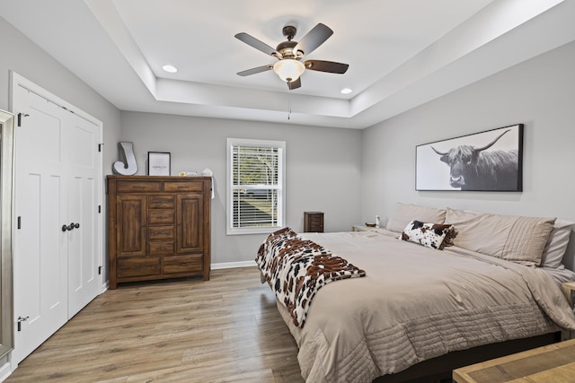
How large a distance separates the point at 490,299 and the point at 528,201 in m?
1.32

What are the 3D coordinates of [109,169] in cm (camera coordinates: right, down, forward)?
(-243, -29, 360)

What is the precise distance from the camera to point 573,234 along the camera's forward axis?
2184mm

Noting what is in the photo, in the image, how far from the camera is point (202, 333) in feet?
7.96

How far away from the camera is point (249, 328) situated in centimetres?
250

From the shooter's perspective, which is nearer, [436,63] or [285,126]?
[436,63]

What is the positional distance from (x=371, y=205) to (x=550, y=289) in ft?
10.1

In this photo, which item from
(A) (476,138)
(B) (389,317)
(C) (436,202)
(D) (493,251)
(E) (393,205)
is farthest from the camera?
(E) (393,205)

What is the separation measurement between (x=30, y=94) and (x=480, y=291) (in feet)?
12.0

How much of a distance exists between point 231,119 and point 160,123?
3.66 feet

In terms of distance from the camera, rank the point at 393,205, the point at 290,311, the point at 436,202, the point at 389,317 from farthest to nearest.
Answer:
the point at 393,205 → the point at 436,202 → the point at 290,311 → the point at 389,317

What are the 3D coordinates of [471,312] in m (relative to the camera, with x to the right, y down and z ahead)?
(1.19, 0.78, 1.71)

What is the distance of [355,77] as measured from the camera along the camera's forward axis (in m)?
3.48

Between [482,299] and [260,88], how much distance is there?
349cm

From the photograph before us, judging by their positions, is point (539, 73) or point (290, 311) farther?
point (539, 73)

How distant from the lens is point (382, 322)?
60.0 inches

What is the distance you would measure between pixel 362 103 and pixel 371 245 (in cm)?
223

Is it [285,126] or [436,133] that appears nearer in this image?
[436,133]

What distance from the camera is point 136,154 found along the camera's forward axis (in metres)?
4.10

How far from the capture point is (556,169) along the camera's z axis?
2.29 meters

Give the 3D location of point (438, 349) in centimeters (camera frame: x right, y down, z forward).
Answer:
(92, 96, 160)

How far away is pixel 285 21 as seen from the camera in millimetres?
2352

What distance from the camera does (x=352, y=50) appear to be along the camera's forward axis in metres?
2.83
